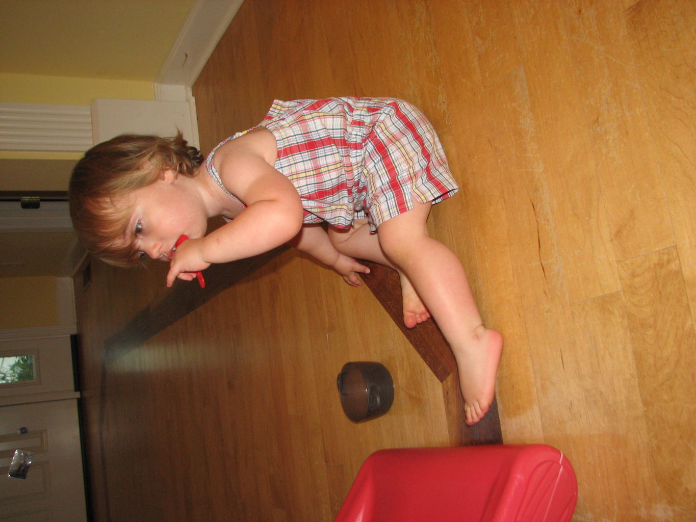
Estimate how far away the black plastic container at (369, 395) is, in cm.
132.8
